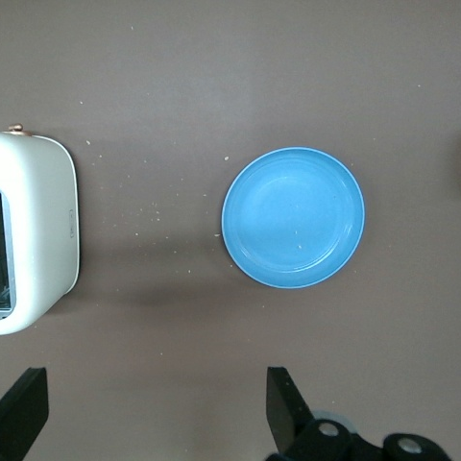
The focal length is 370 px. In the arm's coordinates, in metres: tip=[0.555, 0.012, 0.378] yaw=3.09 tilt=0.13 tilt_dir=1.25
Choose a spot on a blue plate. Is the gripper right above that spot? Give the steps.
Blue plate: pixel (292, 215)
Where the gripper would land: (184, 220)
Offset right in the image: about 0.156 m
Offset up in the image: about 0.007 m
Image right, in the arm's axes = (cos(yaw), sin(yaw)) = (cos(3.09), sin(3.09)) = (-0.999, 0.052)
Image up, in the arm's axes = (-sin(yaw), cos(yaw)) = (-0.052, -0.999)
Move = offset right * image right + offset up * image up = 0.156 * (-0.999, 0.052) + 0.007 * (-0.052, -0.999) = (-0.156, 0.001) m
Target = tip + move = (0.555, 0.012) + (-0.156, 0.001) = (0.399, 0.013) m
Distance to move = sqrt((-0.156)^2 + 0.001^2) = 0.156 m
Lined up (within 0.02 m)? 0.156 >= 0.02, so no
